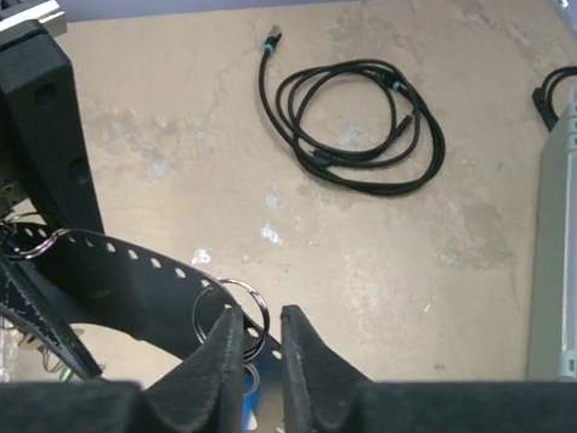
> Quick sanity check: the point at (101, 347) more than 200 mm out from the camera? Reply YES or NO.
YES
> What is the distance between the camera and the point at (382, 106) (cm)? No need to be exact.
Its depth is about 61 cm.
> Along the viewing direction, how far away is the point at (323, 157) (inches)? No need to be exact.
It's roughly 22 in from the lens.
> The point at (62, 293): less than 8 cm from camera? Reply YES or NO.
NO
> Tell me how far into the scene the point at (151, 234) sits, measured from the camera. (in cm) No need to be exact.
It's roughly 50 cm from the lens.
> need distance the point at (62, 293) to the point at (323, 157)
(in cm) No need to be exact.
It comes to 40 cm.
